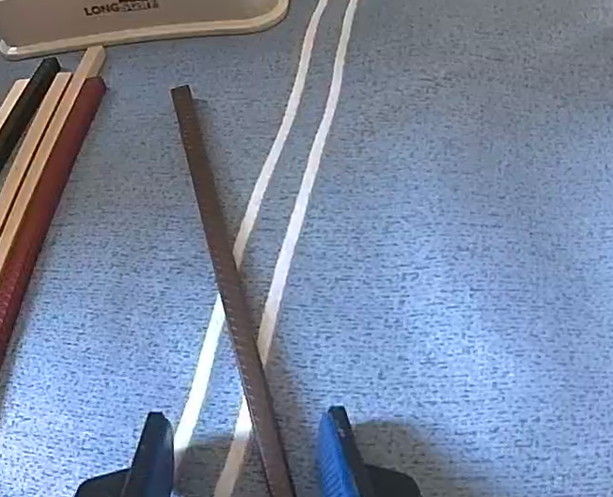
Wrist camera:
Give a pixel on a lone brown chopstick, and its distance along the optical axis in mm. 241,314, 143 mm
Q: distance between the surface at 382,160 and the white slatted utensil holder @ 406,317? The camera can't see the white slatted utensil holder from here.
